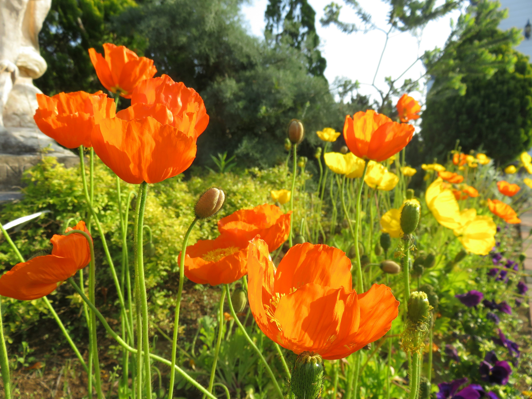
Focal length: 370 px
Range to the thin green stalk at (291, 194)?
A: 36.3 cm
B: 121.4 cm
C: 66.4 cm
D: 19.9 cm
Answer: A: 36.3 cm
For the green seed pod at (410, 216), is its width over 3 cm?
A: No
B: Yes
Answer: A: No
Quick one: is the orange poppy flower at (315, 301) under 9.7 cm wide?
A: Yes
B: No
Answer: A: Yes
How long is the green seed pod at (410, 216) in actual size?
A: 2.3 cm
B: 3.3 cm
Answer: A: 2.3 cm
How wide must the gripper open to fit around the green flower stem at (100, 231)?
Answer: 0.3 cm
